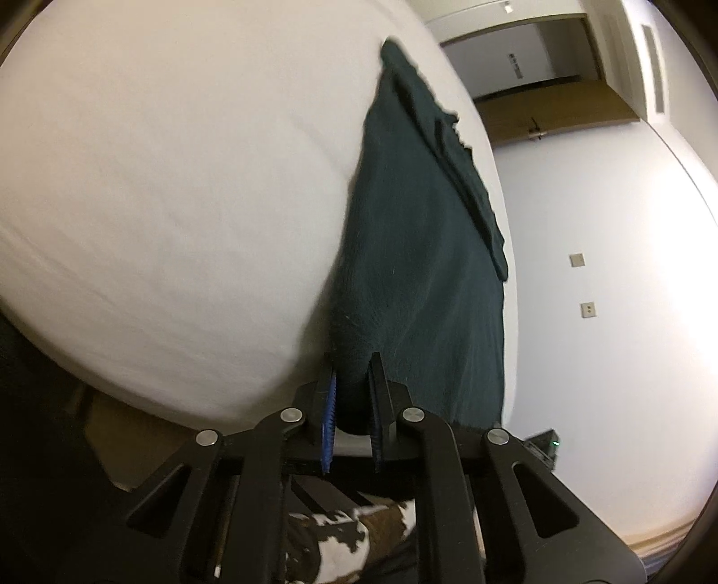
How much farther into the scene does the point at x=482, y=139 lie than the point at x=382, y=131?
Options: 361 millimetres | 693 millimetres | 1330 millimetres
693 millimetres
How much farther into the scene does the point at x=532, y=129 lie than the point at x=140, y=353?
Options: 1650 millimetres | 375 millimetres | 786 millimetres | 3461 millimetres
1650 millimetres
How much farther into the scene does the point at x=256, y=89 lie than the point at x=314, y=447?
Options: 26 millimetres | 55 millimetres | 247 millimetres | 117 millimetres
55 millimetres
